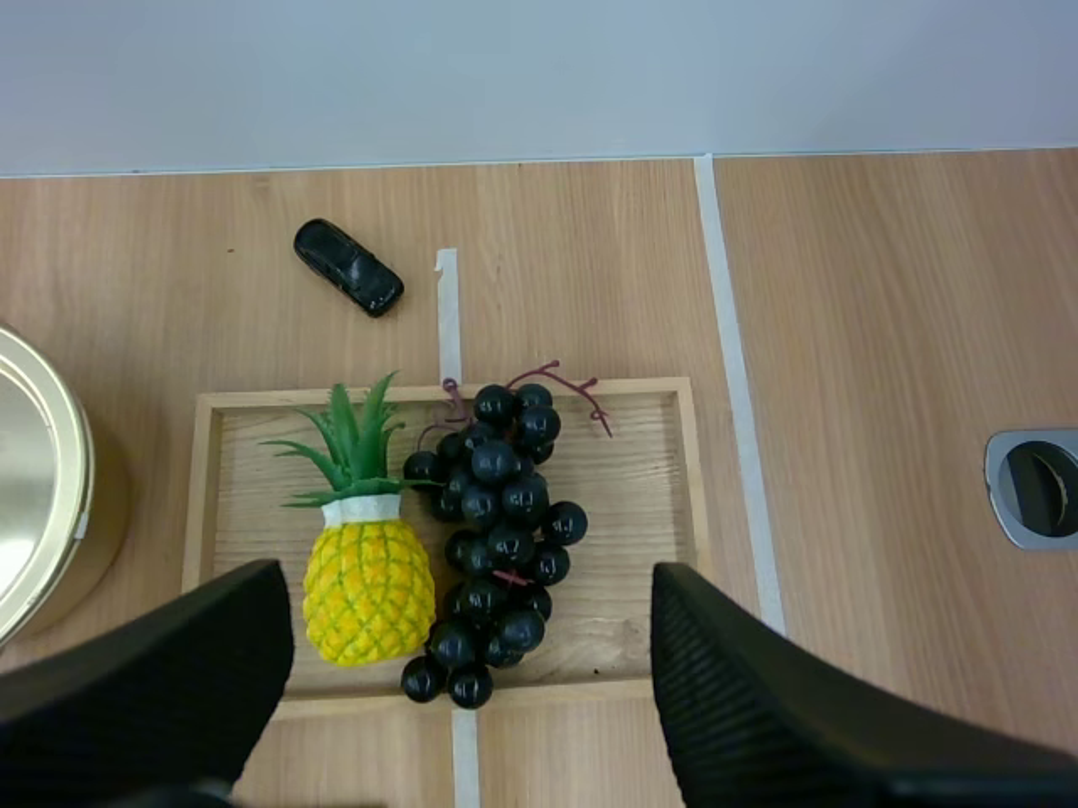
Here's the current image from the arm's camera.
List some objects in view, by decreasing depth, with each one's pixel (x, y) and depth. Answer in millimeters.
- black toy car: [336, 256], 365 mm
- wooden tray: [640, 489], 352 mm
- black grape bunch: [482, 463], 292 mm
- yellow toy pineapple: [369, 584], 280 mm

